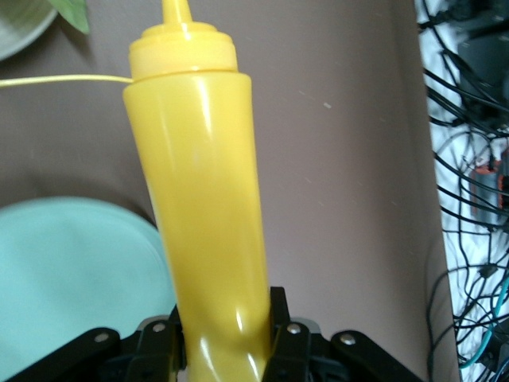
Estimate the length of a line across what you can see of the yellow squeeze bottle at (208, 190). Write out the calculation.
True span ≈ 3.4 cm
Endpoints: (150, 196), (258, 186)
Span in pixels = √((258 − 150)² + (196 − 186)²) = 108 px
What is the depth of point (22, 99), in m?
0.233
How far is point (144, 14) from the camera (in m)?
0.252
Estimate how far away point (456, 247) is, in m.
0.511
